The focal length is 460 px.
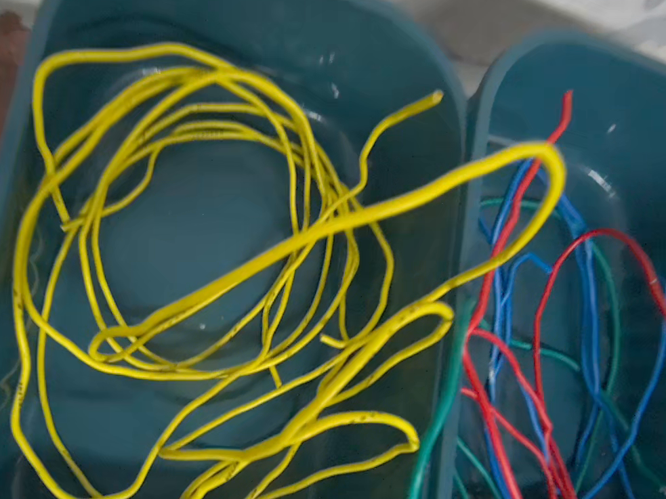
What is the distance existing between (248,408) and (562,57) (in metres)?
0.193

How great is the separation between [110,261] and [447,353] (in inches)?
5.60

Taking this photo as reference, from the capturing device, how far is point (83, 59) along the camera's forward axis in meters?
0.146

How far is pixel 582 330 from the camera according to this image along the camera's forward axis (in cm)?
28.7

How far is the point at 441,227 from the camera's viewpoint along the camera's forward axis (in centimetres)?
19.4

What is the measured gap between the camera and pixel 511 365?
0.259m

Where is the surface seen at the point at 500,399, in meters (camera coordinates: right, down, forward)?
(0.080, 0.072, 0.252)

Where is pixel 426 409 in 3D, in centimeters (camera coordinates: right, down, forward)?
(3.2, 5.5, 17.4)

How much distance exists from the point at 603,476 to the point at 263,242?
0.648 ft

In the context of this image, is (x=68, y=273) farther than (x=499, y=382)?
No

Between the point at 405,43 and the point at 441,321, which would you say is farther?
the point at 405,43

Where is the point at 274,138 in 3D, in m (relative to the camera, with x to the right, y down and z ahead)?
(-0.030, -0.050, 0.229)

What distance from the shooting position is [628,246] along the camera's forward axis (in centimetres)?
28.4

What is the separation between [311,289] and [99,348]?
103 millimetres

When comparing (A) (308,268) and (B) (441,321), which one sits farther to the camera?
(A) (308,268)

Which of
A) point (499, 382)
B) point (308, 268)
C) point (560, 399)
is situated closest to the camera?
point (308, 268)

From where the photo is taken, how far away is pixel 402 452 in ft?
0.571

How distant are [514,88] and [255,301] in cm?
14.5

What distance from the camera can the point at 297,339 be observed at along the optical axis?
0.218 m

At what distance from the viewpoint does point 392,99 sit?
0.214m

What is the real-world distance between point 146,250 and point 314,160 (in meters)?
0.086

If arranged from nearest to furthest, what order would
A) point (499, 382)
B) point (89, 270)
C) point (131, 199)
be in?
point (89, 270) → point (131, 199) → point (499, 382)

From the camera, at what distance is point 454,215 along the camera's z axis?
18.9 centimetres
